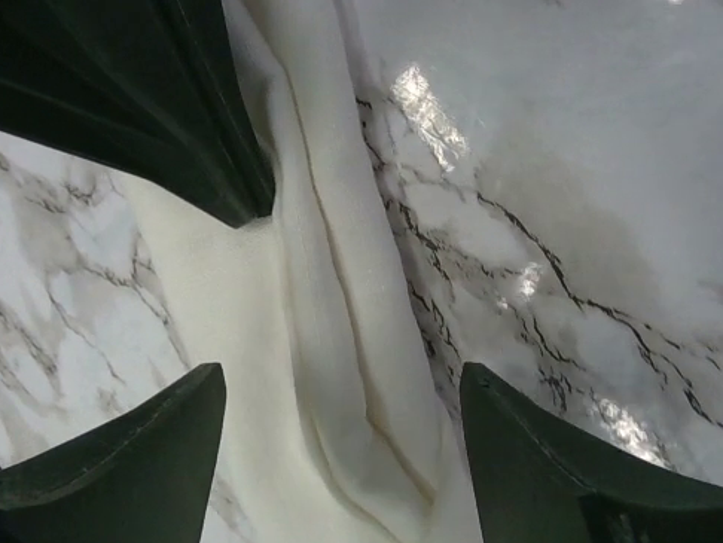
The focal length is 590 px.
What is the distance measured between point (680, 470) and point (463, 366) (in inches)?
2.33

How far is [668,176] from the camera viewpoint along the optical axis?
125mm

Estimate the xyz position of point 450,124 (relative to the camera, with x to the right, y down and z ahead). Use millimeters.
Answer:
(22, -36, 146)

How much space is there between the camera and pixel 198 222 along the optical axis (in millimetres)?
183

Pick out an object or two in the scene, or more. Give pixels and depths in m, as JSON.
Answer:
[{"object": "napkin", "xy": [347, 433], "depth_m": 0.160}]

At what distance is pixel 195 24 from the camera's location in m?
0.123

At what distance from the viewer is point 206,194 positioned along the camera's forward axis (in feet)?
0.522

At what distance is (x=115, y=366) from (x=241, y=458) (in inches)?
3.55

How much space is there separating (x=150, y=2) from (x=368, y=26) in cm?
5.8

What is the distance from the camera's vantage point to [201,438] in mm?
124

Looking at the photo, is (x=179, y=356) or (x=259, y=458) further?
(x=179, y=356)

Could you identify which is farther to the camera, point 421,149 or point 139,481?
point 421,149

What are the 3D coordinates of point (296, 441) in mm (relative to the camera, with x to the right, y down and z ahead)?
(-20, 53, 180)

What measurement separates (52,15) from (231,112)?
0.133 ft

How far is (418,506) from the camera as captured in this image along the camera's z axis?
0.528ft

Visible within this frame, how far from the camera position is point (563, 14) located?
12.7cm

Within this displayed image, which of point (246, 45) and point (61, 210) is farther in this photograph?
point (61, 210)

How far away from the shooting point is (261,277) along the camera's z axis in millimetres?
180
